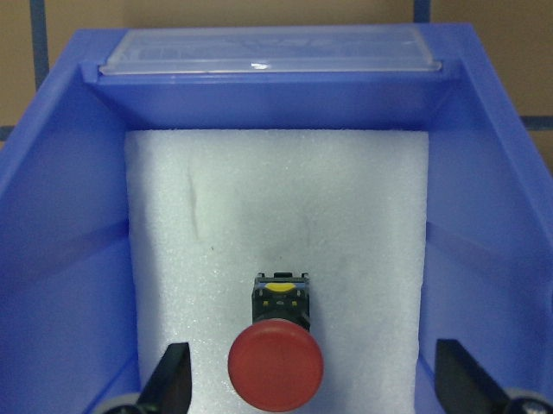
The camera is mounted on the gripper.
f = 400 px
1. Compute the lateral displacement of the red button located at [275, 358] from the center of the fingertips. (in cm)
1.4 to the left
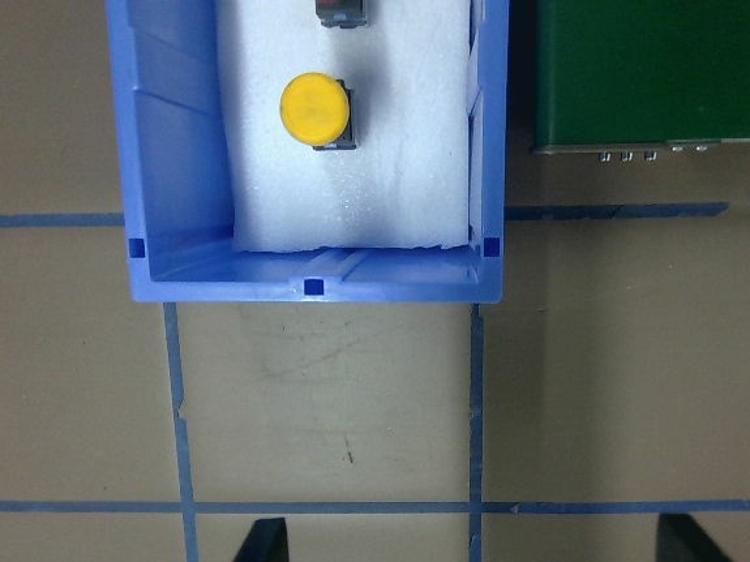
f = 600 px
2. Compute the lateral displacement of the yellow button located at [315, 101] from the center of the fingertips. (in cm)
7.2 to the left
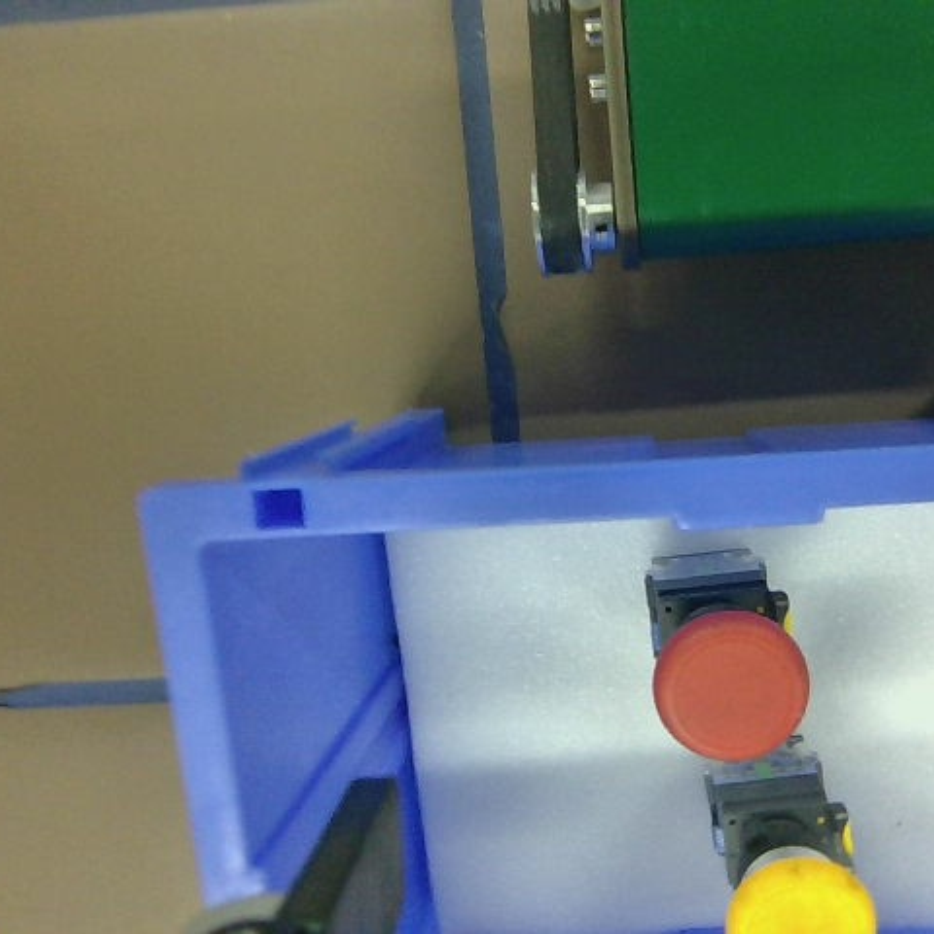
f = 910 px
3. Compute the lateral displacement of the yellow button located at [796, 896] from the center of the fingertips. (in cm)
3.7 to the right
